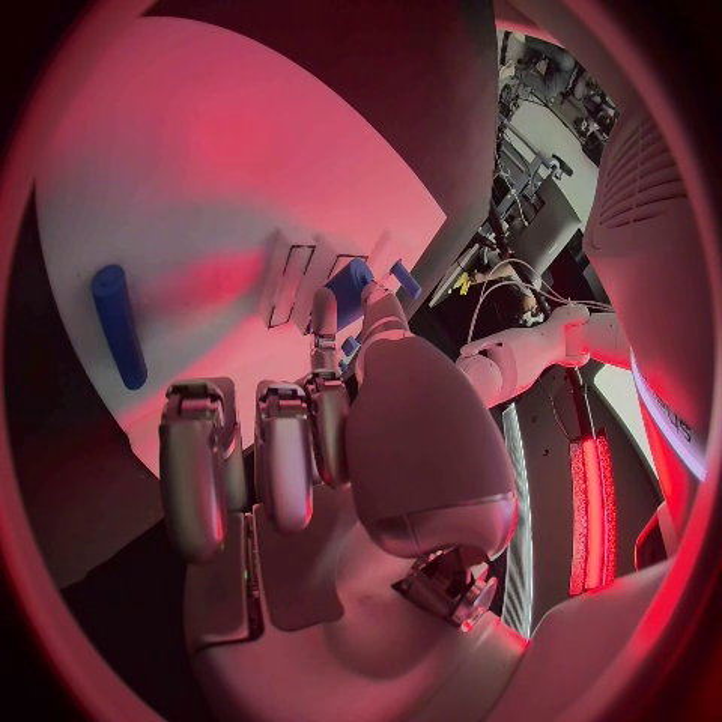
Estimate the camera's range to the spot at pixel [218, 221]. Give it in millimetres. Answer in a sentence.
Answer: The depth of the spot at pixel [218, 221] is 68 mm.
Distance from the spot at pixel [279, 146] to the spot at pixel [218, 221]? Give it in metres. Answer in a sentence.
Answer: As the crow flies, the spot at pixel [218, 221] to the spot at pixel [279, 146] is 0.036 m.
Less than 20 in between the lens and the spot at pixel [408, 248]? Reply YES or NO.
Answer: YES
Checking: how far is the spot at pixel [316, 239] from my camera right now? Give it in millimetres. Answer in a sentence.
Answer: The depth of the spot at pixel [316, 239] is 113 mm.
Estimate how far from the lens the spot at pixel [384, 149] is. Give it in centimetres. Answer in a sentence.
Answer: The spot at pixel [384, 149] is at a depth of 10.2 cm.
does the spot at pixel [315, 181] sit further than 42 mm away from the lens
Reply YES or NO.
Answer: YES
